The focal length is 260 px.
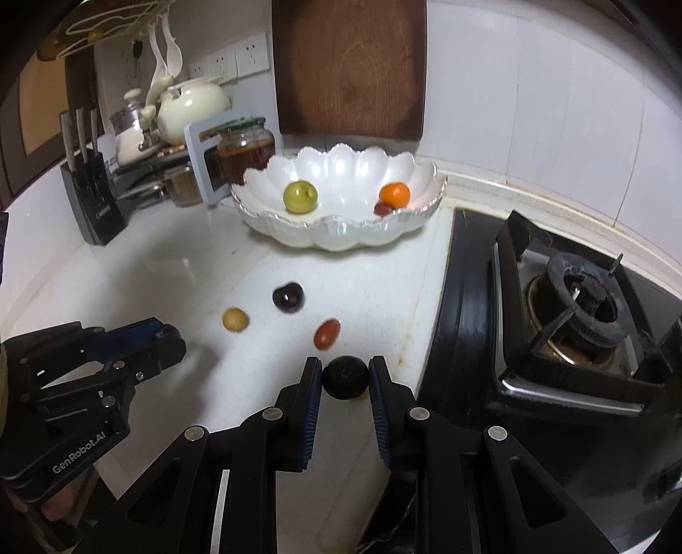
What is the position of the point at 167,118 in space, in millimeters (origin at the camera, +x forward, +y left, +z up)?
(323, 331, 326)

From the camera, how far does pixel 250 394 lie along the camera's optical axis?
0.182 meters

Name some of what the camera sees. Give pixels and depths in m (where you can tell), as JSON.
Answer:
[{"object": "black gas stove", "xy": [567, 307]}, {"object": "knife block", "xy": [92, 204]}, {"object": "bowl", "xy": [341, 236], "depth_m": 0.245}]

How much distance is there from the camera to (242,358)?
0.206 metres

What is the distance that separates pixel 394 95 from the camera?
1.022 ft

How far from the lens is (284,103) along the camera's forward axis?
0.382m

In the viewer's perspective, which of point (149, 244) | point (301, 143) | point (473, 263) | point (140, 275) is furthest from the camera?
point (301, 143)

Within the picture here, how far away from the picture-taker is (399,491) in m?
0.123

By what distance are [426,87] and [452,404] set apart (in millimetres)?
432

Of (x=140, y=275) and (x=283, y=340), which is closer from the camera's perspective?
(x=283, y=340)

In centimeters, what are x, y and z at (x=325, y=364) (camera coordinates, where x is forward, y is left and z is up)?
(20.1, 1.5, -5.6)

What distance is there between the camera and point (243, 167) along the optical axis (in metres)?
0.368

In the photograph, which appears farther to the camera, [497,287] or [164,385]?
[497,287]

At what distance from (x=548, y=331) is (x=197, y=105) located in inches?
23.08

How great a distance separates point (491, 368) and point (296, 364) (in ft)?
0.517

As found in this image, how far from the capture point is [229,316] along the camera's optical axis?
215mm

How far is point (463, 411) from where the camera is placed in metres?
0.159

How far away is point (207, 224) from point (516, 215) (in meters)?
0.446
